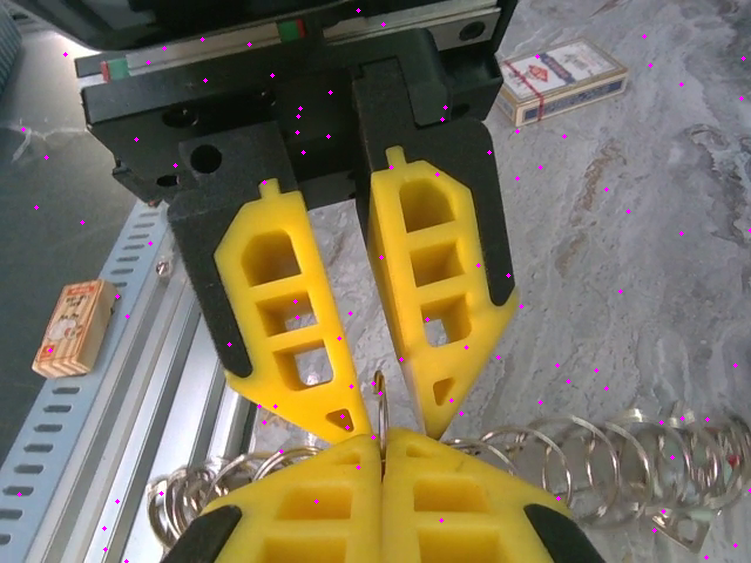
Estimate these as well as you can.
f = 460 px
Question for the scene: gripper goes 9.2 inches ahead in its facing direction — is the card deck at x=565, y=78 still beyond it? yes
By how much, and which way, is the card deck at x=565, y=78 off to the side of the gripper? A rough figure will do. 5 inches right
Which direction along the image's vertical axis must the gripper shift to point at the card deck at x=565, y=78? up
